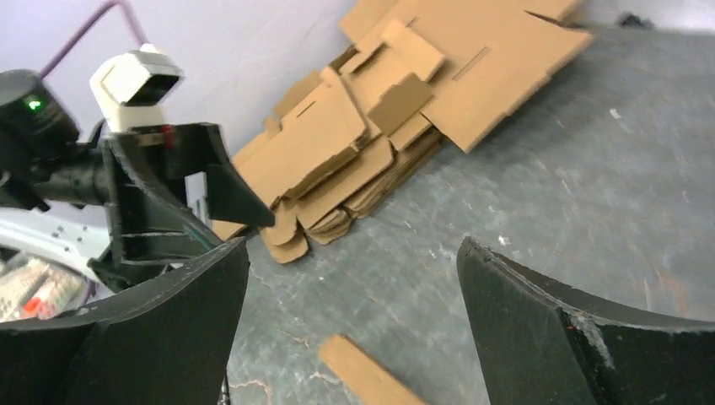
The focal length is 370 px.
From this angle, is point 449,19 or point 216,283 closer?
point 216,283

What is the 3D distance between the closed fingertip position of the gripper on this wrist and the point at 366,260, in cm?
31.1

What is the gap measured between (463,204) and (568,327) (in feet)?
1.226

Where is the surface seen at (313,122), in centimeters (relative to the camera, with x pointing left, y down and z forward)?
(8.0, -15.2, 68.7)

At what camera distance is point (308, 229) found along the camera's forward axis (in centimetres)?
51.9

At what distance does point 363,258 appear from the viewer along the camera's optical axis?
0.459 metres

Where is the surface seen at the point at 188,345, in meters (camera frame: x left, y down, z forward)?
(0.044, 0.037, 0.095)

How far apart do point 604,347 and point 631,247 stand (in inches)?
12.28

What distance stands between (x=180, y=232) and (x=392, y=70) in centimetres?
46.1

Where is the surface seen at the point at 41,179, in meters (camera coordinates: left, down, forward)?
(0.272, -0.021, 0.313)

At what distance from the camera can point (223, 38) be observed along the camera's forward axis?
0.699m

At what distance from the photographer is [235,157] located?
796 mm

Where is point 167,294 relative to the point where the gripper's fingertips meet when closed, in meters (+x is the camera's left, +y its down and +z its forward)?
(0.044, 0.005, -0.062)

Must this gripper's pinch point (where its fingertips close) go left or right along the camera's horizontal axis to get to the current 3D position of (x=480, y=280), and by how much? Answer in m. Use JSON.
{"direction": "right", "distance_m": 0.043}

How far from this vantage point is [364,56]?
2.305 feet

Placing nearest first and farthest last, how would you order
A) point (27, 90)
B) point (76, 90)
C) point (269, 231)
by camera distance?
point (27, 90) < point (269, 231) < point (76, 90)

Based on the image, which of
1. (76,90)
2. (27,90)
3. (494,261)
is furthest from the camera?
(76,90)

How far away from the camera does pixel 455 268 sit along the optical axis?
38.2 centimetres

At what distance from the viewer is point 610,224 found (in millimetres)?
330

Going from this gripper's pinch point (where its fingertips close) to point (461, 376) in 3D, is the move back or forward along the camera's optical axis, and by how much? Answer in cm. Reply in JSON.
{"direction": "forward", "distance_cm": 16.0}

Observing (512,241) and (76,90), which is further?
(76,90)

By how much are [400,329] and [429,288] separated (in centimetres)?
5.3

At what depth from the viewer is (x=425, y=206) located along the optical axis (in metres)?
0.466

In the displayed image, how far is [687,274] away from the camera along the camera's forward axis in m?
0.275

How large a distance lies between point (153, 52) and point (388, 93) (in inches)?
11.45

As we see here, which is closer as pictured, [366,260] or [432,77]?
[366,260]

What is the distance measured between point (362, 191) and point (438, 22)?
1.100ft
